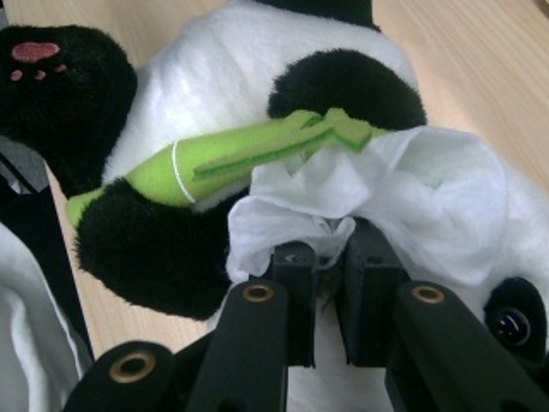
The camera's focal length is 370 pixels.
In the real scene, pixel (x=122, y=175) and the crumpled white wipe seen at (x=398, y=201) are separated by 3.3 in, point to point.
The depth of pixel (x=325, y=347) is 3.5 in.
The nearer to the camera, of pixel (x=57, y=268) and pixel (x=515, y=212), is pixel (x=515, y=212).
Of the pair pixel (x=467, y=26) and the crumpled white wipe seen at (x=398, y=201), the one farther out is pixel (x=467, y=26).
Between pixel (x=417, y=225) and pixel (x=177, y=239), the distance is 2.7 in.
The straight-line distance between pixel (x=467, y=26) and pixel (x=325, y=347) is 9.5 in.
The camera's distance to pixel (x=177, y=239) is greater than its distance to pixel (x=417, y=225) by 0.8 in.
